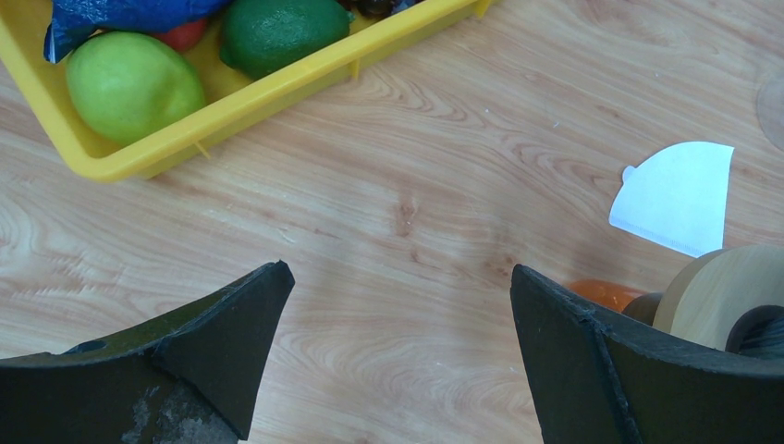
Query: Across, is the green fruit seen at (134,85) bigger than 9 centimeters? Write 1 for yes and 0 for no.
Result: 0
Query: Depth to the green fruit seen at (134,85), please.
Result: Looks like 22.1 centimeters.
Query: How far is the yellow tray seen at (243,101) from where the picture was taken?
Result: The yellow tray seen at (243,101) sits about 24.1 centimeters away.
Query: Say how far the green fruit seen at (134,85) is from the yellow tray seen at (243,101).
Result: Straight line: 5.8 centimeters.
